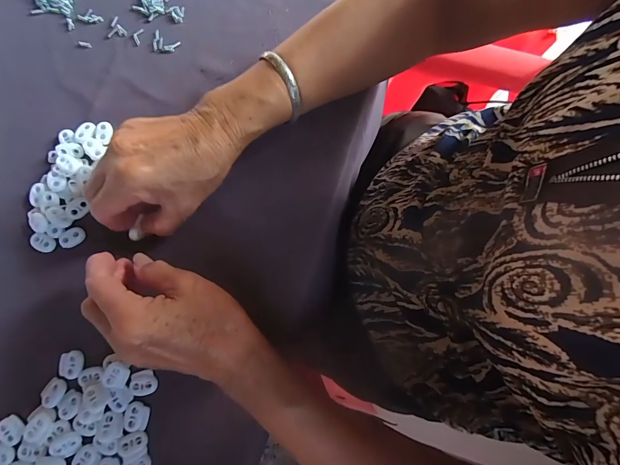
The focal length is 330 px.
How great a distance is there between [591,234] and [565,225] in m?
0.01

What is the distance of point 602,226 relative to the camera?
0.17 meters

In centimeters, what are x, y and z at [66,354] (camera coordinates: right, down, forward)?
(-20.8, 10.4, 26.9)

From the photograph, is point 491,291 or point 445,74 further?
point 445,74

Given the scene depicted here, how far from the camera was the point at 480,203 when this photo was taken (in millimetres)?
246

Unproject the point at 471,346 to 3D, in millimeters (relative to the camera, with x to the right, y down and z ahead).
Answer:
(124, 88, 264)

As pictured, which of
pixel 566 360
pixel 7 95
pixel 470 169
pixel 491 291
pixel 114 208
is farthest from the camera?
pixel 7 95

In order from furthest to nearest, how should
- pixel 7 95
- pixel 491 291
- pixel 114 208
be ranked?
pixel 7 95 > pixel 114 208 > pixel 491 291

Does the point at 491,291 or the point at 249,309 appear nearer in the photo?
the point at 491,291

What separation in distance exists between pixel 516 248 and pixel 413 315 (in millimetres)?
109

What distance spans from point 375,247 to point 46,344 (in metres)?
0.30

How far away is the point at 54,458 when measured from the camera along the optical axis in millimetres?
252

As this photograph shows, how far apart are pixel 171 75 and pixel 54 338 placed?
269mm

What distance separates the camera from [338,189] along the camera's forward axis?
31.8 cm

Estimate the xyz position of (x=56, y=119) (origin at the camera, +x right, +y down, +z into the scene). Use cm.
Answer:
(-25.1, -11.2, 31.3)

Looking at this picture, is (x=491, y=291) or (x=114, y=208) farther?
(x=114, y=208)

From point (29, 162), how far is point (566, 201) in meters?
0.43

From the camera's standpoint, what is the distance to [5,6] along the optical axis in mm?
337

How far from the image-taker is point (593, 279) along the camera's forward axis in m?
0.16

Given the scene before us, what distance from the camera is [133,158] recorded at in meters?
0.22

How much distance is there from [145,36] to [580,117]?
377 mm

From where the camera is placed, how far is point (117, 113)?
0.32 metres

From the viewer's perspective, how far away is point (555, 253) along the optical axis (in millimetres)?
180
